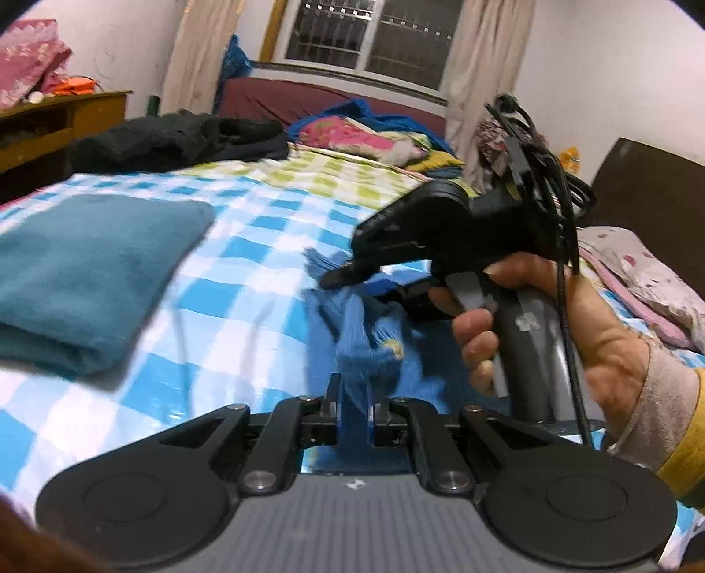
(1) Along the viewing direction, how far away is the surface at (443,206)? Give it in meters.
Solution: It's about 0.176 meters away.
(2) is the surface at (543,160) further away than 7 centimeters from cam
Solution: yes
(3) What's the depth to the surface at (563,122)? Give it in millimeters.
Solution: That's 1660 millimeters.
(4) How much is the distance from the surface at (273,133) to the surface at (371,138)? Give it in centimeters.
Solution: Roughly 96.8 centimeters.
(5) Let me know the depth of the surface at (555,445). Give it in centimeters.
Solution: 6.5 centimeters, roughly.
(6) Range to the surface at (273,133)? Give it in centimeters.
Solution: I'd estimate 92.7 centimeters.
